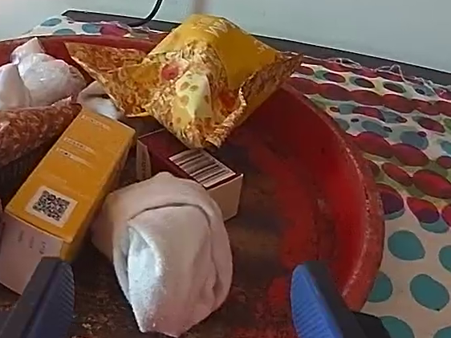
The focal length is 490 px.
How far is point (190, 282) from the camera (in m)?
0.182
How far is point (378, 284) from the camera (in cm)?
23.9
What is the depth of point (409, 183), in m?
0.319
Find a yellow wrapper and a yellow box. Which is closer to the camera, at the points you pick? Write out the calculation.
Yellow wrapper: at (209, 75), depth ≈ 27.1 cm
Yellow box: at (52, 209), depth ≈ 19.4 cm
Compare the depths: 19.4 < 27.1
Answer: yellow box
